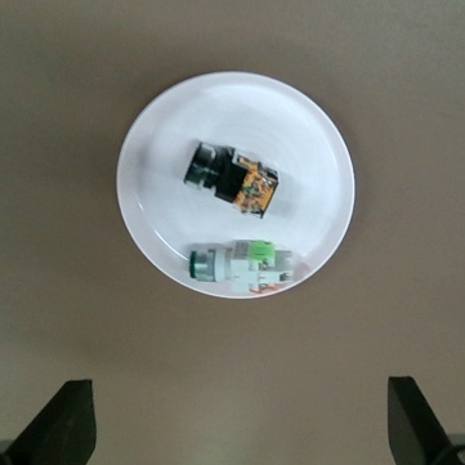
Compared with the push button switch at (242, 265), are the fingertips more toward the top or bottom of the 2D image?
bottom

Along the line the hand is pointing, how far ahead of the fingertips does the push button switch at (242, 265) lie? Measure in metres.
0.229

